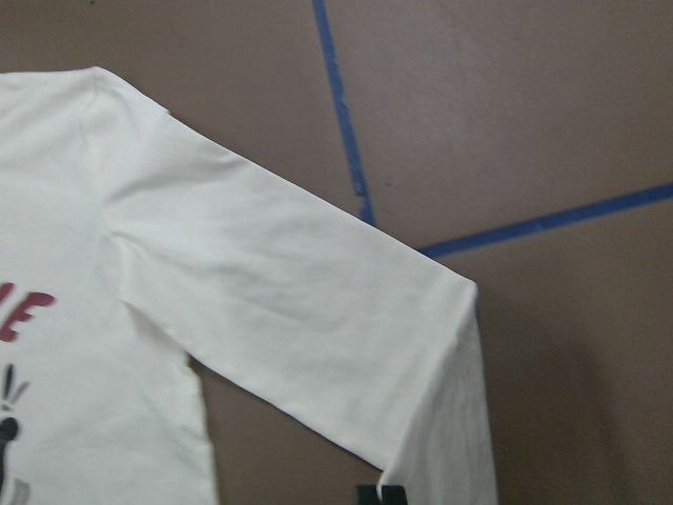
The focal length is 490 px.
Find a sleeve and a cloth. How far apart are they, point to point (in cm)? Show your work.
Sleeve: at (349, 330), depth ≈ 33.7 cm
Cloth: at (155, 247), depth ≈ 38.8 cm
Gap across the image ≈ 16.5 cm
Depth gap = 38.8 - 33.7 = 5.1 cm
Total distance = √(gap across the image² + depth gap²) = √(16.5² + 5.1²) = 17.3 cm
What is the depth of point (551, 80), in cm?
35.0
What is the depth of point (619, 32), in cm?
34.7
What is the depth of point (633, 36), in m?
0.344
